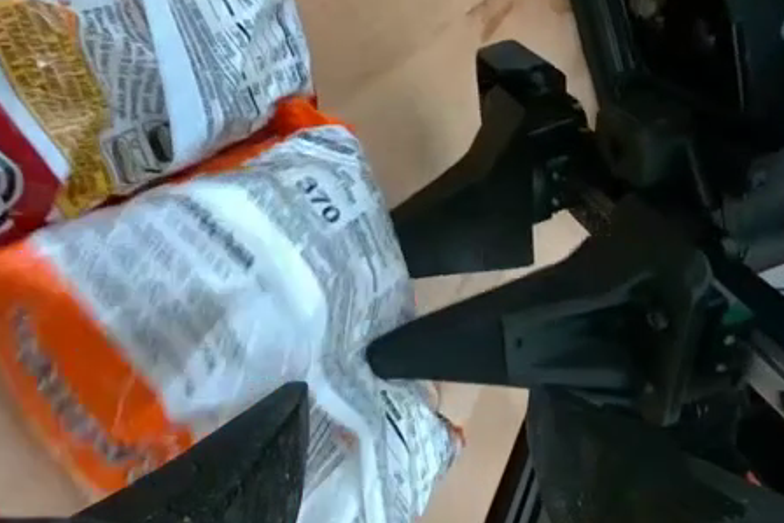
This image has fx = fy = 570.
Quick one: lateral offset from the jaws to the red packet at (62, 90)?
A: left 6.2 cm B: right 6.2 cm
A
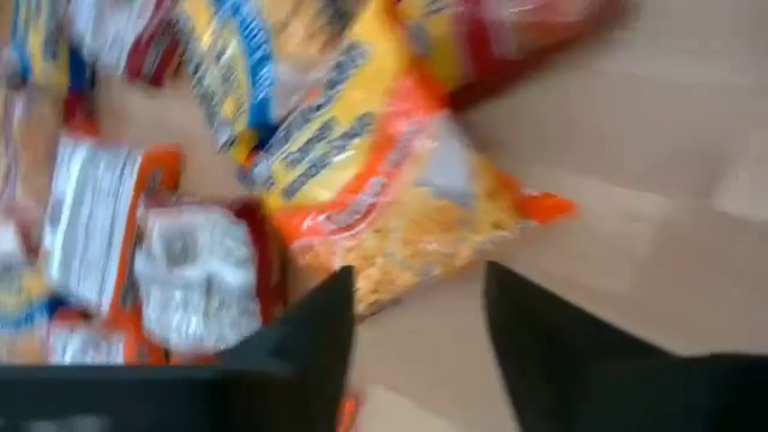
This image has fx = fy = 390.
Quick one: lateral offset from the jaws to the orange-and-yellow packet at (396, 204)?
left 0.6 cm
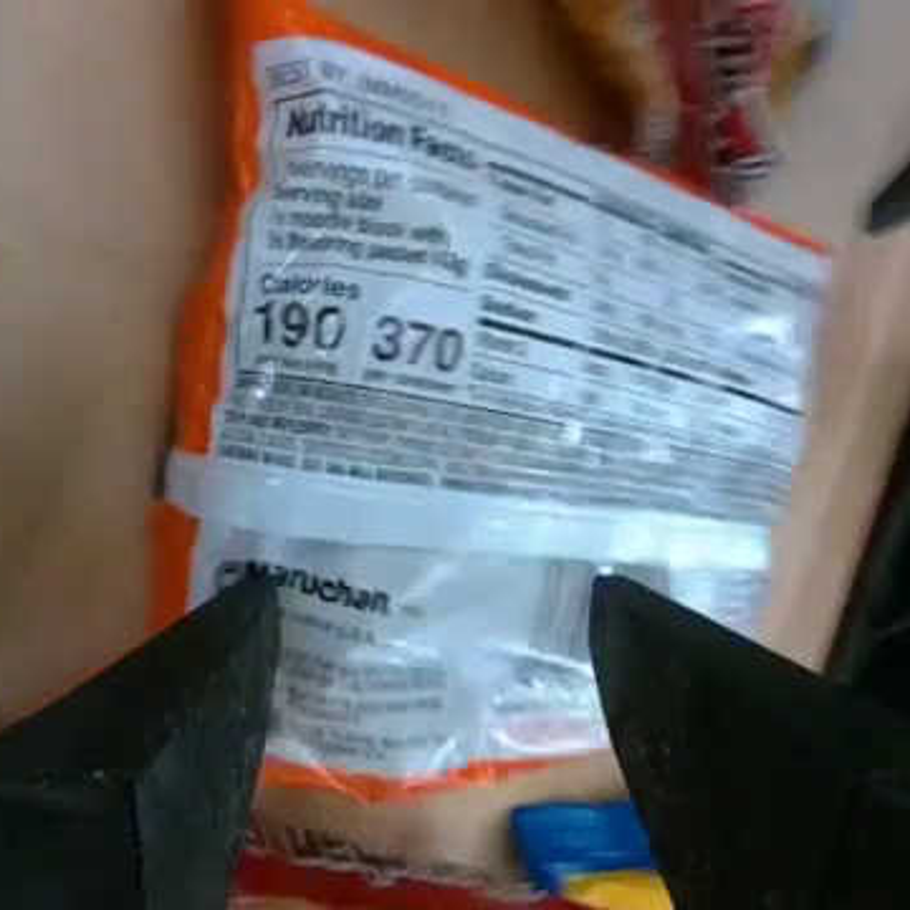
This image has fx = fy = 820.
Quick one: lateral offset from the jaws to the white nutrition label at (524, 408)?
right 1.4 cm
